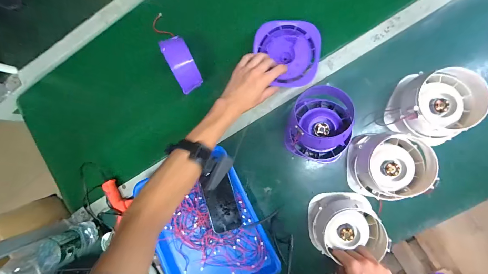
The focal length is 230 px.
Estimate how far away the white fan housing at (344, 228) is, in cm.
48.8
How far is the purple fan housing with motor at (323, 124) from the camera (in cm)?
51.2
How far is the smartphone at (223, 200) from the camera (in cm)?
55.2
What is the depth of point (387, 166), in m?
0.457
